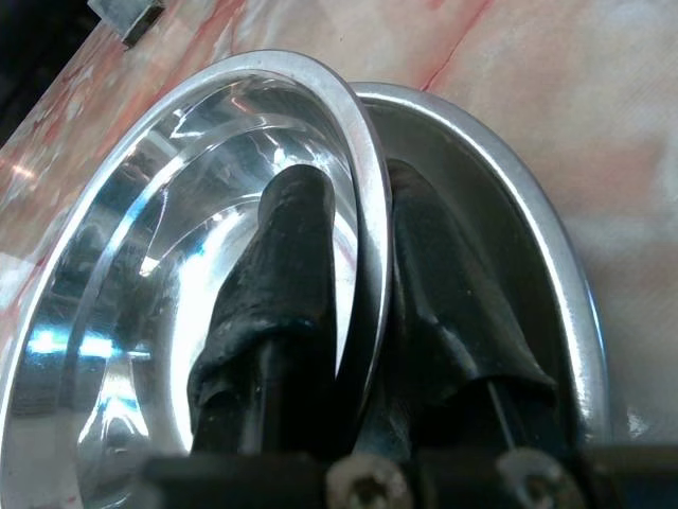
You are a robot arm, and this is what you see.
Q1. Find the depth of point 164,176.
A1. It's 16.2 centimetres away.

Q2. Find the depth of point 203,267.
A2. It's 16.9 centimetres away.

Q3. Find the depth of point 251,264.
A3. It's 6.3 centimetres away.

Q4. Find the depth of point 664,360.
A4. It's 8.4 centimetres away.

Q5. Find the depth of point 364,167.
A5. It's 7.8 centimetres away.

